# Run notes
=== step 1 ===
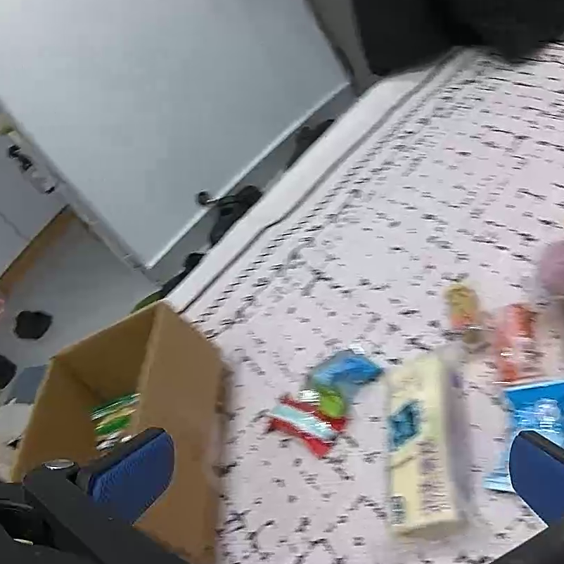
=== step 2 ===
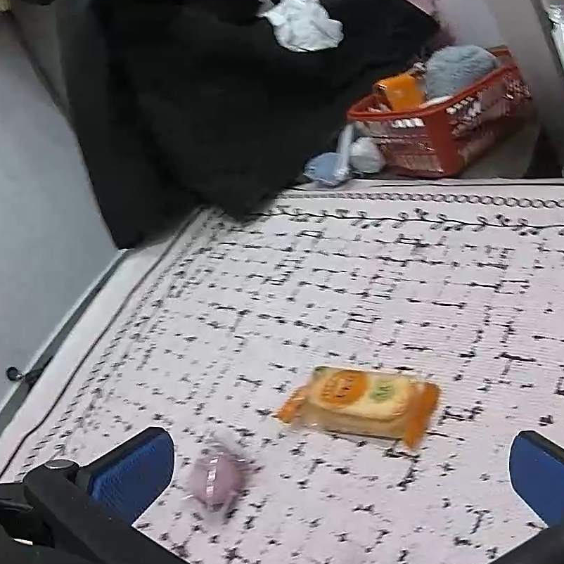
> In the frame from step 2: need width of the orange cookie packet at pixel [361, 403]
Roughly 4.1 centimetres.
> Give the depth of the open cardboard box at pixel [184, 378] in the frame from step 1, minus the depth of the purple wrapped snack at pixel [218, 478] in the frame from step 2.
5.6 centimetres.
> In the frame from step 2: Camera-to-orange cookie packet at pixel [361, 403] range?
Roughly 30.8 centimetres.
